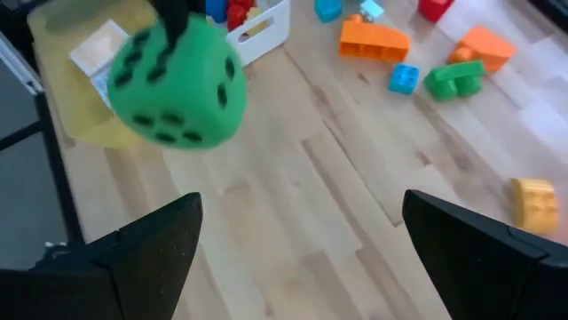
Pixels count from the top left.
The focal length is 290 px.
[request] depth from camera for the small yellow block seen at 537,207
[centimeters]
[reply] 31.9 centimeters
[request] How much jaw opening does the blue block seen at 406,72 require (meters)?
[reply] 0.032 meters
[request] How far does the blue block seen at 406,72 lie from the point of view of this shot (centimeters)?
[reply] 39.1 centimeters
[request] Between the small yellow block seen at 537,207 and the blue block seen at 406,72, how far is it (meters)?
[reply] 0.219 meters
